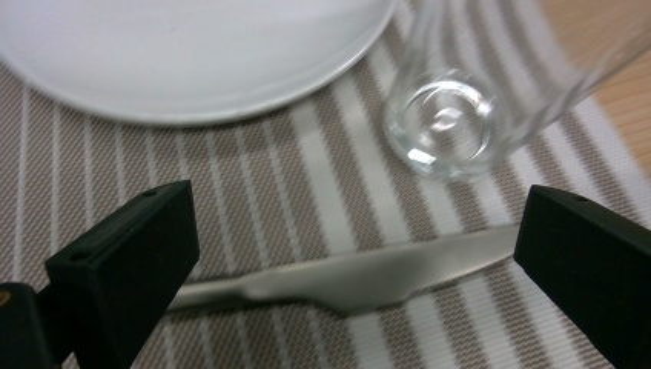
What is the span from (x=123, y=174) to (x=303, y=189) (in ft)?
0.248

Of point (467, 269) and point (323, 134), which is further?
point (323, 134)

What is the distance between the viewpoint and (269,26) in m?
0.170

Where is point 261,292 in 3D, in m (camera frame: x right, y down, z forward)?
(-0.023, 0.039, 0.121)

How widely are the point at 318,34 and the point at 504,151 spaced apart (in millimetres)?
105

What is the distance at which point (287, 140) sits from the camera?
0.492 ft

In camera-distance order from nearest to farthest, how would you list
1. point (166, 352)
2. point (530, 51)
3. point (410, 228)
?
point (166, 352) → point (410, 228) → point (530, 51)

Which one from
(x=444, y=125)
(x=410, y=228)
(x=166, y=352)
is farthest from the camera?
(x=444, y=125)

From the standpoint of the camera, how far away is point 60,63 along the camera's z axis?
14.4cm

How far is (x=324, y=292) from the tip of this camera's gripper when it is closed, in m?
0.035

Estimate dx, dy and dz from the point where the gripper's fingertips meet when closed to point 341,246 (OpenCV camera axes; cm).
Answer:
(-0.3, 1.7, 2.0)

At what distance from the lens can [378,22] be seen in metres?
0.158

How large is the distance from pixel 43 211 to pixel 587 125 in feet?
0.807

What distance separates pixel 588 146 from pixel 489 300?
0.306 ft

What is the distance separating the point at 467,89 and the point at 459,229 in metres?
0.074

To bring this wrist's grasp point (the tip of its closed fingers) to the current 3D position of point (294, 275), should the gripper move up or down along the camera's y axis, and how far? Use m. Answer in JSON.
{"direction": "down", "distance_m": 0.026}

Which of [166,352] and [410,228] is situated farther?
[410,228]

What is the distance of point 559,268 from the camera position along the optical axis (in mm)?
76

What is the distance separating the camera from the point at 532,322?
0.416 ft

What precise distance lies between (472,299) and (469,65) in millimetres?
117

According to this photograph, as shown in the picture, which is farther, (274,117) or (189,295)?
(274,117)

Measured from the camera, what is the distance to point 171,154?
0.472 ft

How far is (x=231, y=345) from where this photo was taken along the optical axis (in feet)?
0.386

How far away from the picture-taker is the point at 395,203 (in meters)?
0.141

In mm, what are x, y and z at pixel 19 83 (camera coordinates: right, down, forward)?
(-141, -46, 152)

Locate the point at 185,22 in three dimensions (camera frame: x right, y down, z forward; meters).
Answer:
(-0.072, -0.083, 0.168)

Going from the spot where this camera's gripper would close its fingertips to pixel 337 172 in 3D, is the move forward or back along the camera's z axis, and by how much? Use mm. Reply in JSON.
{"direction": "forward", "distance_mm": 32}
